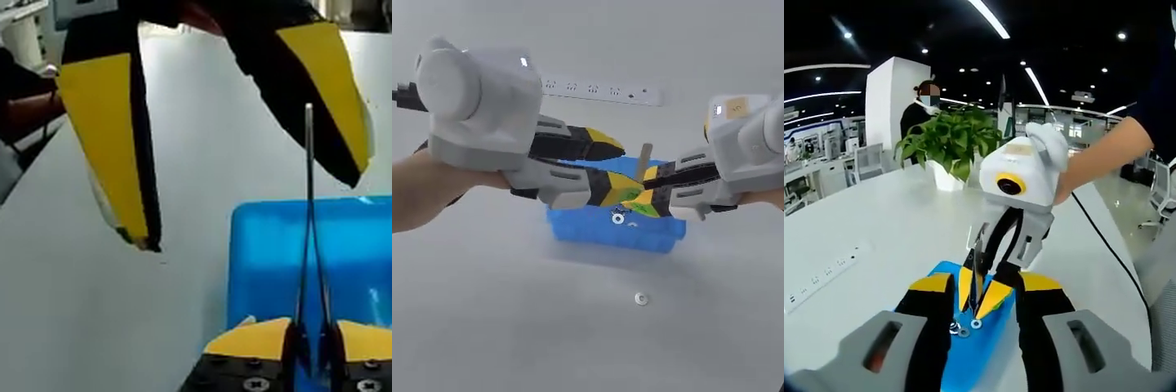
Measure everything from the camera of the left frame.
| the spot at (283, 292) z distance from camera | 20.8 cm |
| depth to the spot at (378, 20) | 164.6 cm |
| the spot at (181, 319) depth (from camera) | 21.0 cm |
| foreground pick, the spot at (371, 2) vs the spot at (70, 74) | the spot at (70, 74) |
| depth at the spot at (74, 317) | 22.1 cm |
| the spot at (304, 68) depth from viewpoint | 8.7 cm |
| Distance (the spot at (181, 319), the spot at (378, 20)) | 207.3 cm |
